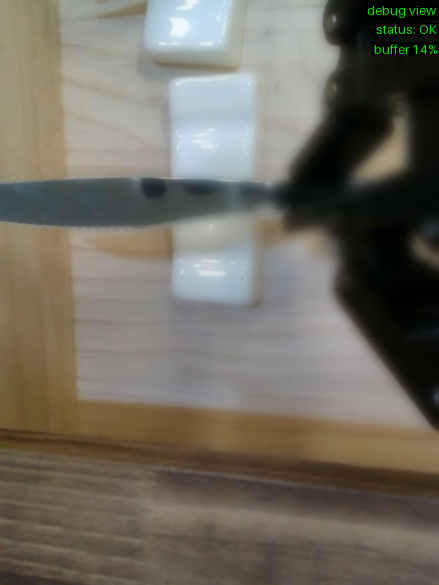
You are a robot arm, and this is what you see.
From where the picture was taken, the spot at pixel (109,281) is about thirty centimetres away.
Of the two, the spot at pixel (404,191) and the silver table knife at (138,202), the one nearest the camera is the spot at pixel (404,191).
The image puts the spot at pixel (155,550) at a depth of nineteen centimetres.
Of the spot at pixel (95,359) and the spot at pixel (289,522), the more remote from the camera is the spot at pixel (95,359).
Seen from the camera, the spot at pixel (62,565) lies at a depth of twenty centimetres.
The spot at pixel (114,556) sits twenty centimetres from the camera.
